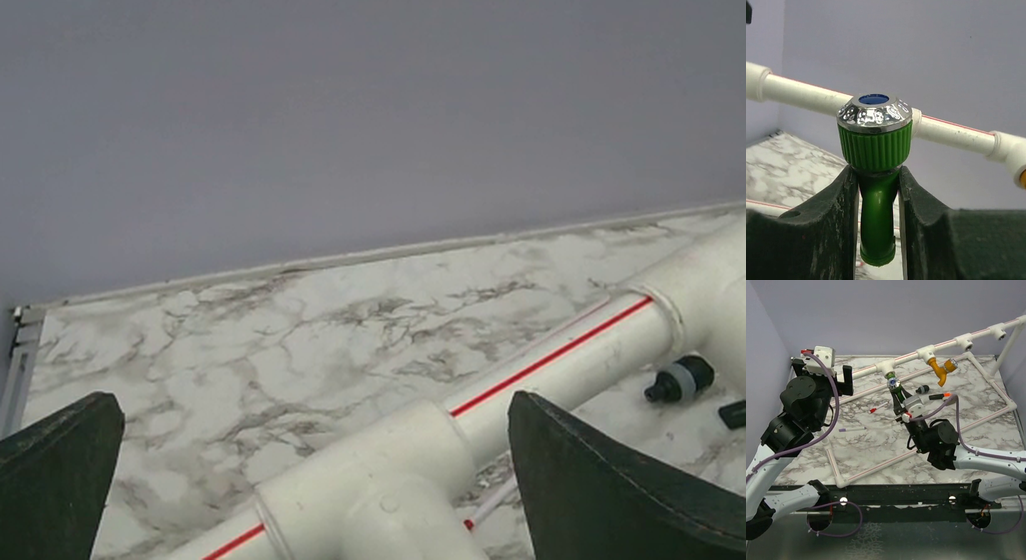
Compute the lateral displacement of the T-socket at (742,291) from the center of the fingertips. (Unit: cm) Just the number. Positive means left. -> -14.2
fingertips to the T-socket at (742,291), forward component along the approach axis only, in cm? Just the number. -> 6.9
